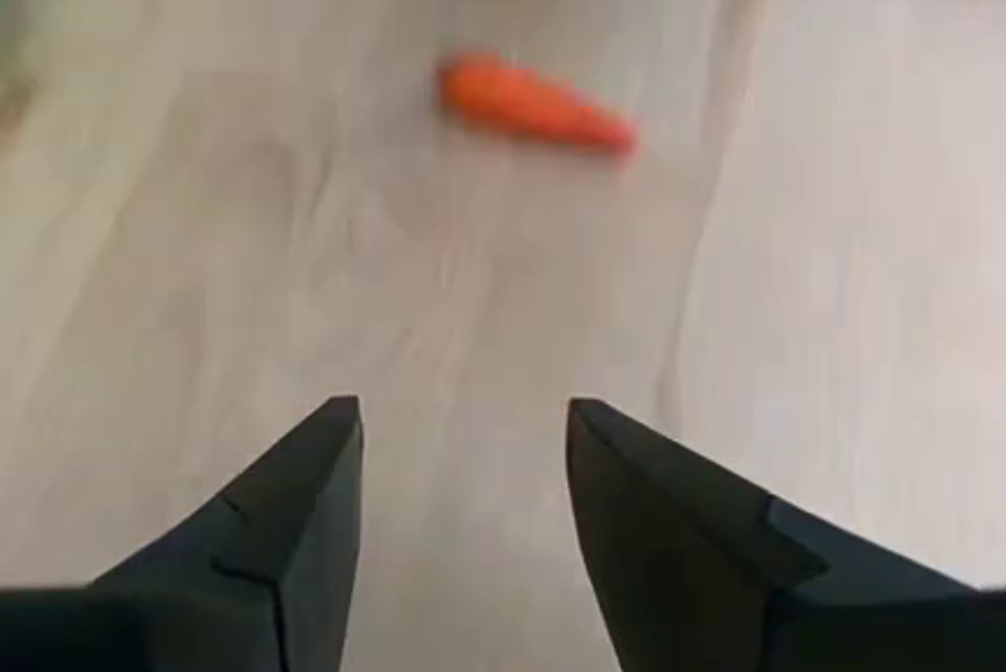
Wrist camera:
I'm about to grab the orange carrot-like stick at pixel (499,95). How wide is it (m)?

0.015 m

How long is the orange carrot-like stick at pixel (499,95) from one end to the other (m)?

0.055 m

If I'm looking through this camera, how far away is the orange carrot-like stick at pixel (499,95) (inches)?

7.8 in

